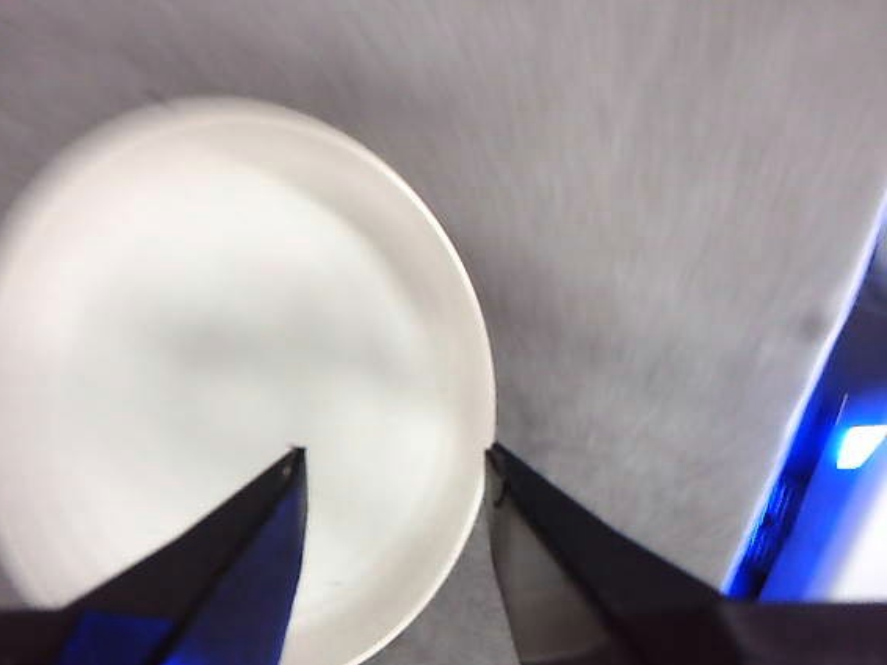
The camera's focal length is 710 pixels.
The plate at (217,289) appears at a camera distance of 28.3 centimeters.
Horizontally, the plate is offset from the gripper to the left.
